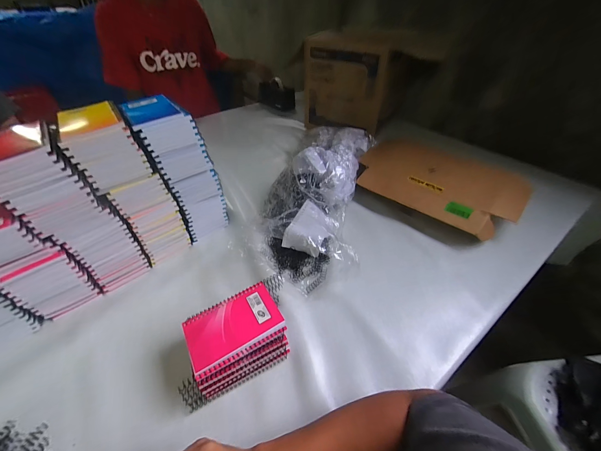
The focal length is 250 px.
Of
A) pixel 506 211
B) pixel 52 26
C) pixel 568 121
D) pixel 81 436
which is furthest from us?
pixel 52 26

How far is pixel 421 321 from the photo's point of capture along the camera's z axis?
0.439 m

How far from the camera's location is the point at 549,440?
1.607 feet

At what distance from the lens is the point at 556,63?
713 millimetres

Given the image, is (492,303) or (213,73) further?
(213,73)

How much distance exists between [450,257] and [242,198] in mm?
516

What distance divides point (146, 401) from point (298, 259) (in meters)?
0.326

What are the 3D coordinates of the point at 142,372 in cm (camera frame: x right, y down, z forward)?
(-24.0, 22.3, 38.5)

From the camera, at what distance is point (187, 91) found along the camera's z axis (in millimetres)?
1076

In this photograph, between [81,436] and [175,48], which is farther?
[175,48]

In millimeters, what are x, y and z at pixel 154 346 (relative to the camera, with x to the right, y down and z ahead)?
(-238, 197, 413)

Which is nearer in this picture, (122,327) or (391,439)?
(391,439)

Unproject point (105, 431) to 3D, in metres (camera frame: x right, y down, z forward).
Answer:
(-0.260, 0.274, 0.338)

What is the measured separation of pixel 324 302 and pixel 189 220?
13.06 inches

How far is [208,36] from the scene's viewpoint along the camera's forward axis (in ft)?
3.604

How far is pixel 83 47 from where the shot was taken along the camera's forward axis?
147.8cm

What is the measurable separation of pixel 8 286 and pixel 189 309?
259 mm

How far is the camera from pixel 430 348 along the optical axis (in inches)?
15.77

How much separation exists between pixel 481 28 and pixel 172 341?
126.8 centimetres

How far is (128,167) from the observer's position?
1.373ft

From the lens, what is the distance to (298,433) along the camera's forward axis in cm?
29.0

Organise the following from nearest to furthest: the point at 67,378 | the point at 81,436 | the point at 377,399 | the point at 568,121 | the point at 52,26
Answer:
the point at 377,399 < the point at 81,436 < the point at 67,378 < the point at 568,121 < the point at 52,26

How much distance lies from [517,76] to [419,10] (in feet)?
1.601
